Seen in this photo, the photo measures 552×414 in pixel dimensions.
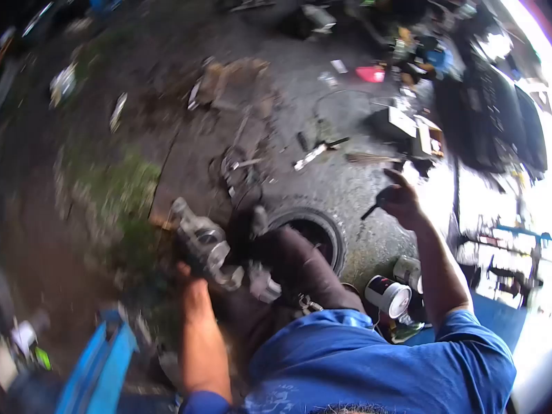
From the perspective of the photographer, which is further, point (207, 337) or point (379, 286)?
point (379, 286)

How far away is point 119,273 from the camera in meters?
1.150

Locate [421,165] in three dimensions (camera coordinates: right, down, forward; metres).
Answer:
(1.608, -0.478, 1.915)

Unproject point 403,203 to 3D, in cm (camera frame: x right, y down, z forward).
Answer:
(26.0, -1.1, 37.7)

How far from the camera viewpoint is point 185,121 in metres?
1.231

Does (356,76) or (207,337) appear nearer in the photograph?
(207,337)

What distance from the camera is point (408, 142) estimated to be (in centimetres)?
170.2

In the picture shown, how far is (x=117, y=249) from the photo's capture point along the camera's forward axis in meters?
1.143

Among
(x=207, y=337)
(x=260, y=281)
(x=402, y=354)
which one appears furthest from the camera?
(x=260, y=281)

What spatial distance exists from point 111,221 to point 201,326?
123.8 centimetres

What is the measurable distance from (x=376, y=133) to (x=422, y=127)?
613mm

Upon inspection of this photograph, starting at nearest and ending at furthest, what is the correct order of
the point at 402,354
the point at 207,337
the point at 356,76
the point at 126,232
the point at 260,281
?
the point at 402,354, the point at 207,337, the point at 260,281, the point at 126,232, the point at 356,76

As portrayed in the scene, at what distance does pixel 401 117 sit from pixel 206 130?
63.05 inches

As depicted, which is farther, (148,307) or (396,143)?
(396,143)

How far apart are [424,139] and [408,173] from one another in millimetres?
416

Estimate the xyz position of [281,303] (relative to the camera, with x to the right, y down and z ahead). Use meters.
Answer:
(0.016, 0.273, 0.557)

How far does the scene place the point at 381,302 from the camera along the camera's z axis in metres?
1.607

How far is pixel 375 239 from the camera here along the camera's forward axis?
1.782m

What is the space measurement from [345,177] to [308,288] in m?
1.258

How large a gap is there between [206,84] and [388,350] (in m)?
1.586

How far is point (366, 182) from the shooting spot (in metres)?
1.687

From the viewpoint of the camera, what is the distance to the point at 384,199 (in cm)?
40.4

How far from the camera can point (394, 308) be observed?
59.24 inches
